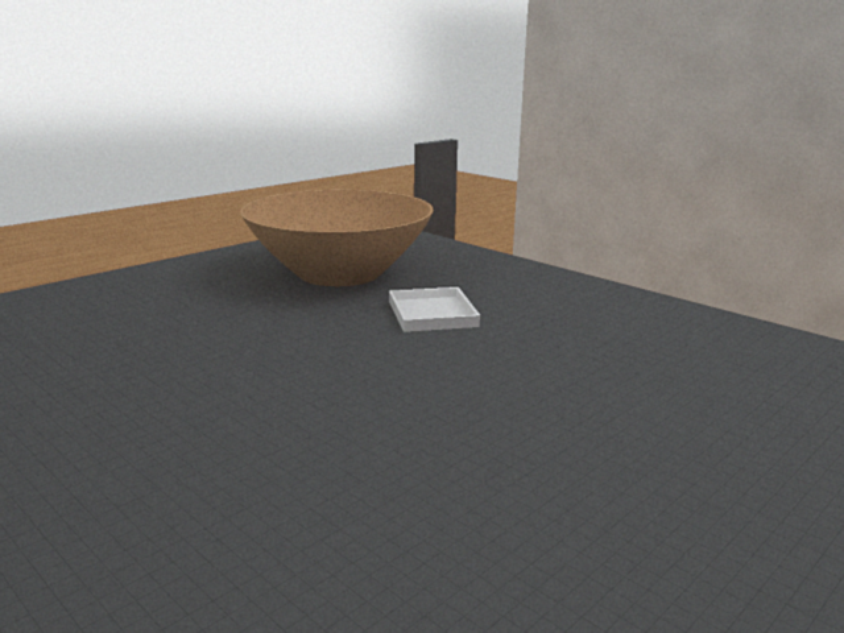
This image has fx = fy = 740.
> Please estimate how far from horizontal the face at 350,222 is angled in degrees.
51 deg.
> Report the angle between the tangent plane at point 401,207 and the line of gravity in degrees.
30 deg.
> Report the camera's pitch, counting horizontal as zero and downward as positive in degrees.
21 deg.
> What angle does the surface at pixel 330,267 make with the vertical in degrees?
41 deg.
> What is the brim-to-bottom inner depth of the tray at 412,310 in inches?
0.3 in.
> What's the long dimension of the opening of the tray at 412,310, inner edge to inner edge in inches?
2.6 in.
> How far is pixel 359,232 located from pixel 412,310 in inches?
3.1 in.
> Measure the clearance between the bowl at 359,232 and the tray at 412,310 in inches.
1.3 in.
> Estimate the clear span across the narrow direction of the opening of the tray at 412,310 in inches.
2.2 in.
